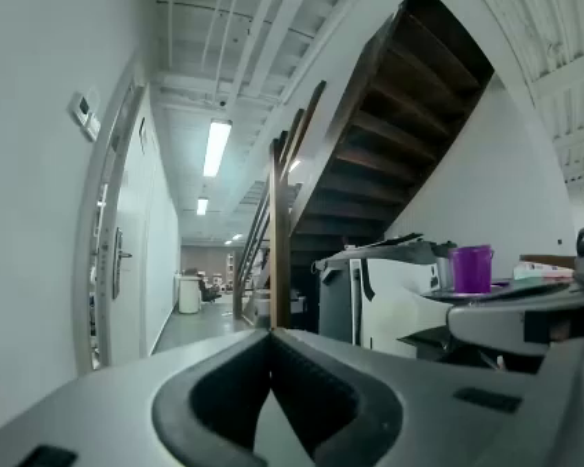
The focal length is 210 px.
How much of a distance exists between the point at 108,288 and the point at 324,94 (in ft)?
6.203

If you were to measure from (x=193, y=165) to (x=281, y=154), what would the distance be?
65.89 inches

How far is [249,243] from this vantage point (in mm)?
2949

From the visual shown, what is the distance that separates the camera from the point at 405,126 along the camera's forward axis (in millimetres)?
1583

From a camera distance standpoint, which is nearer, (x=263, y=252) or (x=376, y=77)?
(x=376, y=77)

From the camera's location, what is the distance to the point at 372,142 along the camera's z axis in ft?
5.198

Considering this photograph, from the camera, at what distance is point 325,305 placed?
1.302 metres

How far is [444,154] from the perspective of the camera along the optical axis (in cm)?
178.4

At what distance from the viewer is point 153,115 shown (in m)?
1.366

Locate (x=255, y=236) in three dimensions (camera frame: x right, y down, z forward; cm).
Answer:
(-49.3, 3.8, 279.6)

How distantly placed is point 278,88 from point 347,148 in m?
0.888

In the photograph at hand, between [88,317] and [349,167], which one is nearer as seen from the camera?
[88,317]

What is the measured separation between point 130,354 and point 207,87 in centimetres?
193.9

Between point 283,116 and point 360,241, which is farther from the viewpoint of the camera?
point 360,241

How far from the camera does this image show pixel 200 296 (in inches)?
161.00

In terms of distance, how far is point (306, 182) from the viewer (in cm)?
178.0

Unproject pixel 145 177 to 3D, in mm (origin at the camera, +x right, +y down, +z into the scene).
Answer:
(-1088, -426, 1303)

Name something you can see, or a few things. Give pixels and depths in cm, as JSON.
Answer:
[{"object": "stairs", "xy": [393, 112], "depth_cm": 142.5}]
